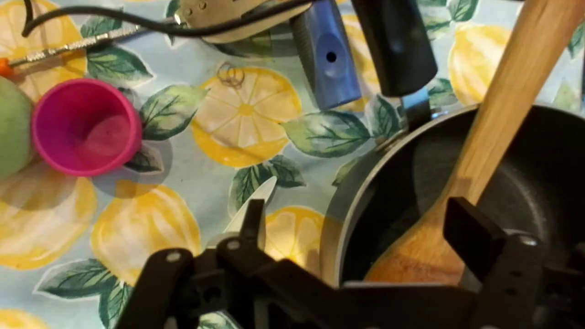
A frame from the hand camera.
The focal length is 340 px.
From the lens, the wooden spoon located at (480, 156) is about 169 millimeters away.
In camera coordinates, pixel (465, 100) has a depth of 255 millimeters.
From pixel (465, 100) to the wooden spoon located at (480, 156) it is 104 millimeters.
